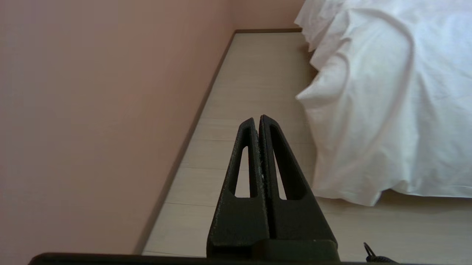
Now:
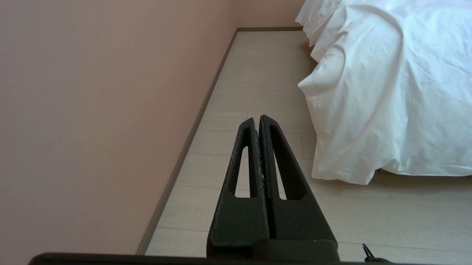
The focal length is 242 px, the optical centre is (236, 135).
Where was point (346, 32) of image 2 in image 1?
[349, 39]
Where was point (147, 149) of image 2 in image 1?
[132, 168]
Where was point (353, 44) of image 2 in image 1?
[357, 52]
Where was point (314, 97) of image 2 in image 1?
[315, 110]
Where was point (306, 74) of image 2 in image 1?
[306, 81]
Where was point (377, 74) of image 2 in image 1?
[385, 87]
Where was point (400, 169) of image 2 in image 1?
[410, 190]
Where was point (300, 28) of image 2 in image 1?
[299, 30]
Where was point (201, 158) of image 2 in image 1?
[195, 171]
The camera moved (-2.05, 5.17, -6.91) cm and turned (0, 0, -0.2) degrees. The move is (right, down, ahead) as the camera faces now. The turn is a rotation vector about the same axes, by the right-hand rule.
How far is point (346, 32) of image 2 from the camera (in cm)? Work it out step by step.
Same point in image 1: (349, 39)
Lens distortion: small
With the camera's turn undone = (349, 39) rotated by (0, 0, 0.2) degrees = (349, 39)
Shift in y = 39 − 32 = 7 px, too small to triangulate
Depth by eye ≈ 78.4 cm
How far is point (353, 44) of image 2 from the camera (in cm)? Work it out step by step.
Same point in image 1: (357, 52)
Lens distortion: small
With the camera's turn undone = (357, 52) rotated by (0, 0, 0.2) degrees = (357, 52)
Shift in y = 52 − 44 = 8 px, too small to triangulate
Depth by eye ≈ 73.2 cm
